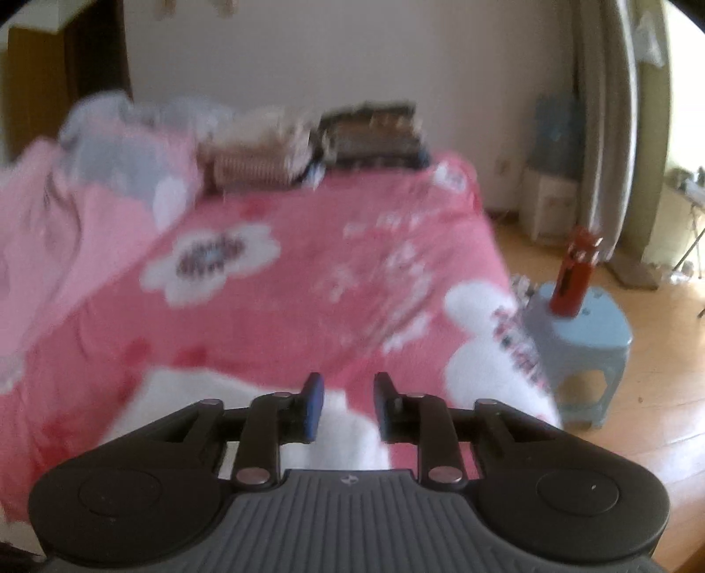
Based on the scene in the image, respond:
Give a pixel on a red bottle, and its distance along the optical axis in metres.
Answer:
(577,278), 0.578 metres

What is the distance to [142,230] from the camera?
21.56 inches

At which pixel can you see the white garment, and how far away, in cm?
[344,441], 17.5 cm

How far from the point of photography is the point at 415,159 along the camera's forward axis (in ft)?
2.536

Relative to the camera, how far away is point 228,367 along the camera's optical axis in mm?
319

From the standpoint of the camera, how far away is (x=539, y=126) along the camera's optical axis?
48.70 inches

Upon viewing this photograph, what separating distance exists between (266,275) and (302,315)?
0.116 m

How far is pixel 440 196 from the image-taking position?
2.001 feet

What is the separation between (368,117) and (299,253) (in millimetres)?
469

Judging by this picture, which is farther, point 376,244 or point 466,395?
point 376,244

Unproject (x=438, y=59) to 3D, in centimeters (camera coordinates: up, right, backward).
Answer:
(119.8, 42.7, -123.2)

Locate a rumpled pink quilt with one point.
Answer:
[66,221]

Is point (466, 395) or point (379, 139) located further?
point (379, 139)

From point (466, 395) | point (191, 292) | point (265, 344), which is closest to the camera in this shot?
point (466, 395)

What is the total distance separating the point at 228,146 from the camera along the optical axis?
686 mm

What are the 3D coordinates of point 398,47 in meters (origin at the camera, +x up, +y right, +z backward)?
(1.259, 0.234, -1.228)

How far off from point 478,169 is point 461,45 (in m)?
0.681

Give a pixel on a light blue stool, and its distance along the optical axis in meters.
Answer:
(582, 335), 0.594 meters

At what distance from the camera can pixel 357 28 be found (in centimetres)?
119.1

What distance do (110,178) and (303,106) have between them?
1.261 meters

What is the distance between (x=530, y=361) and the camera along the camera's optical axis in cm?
29.3
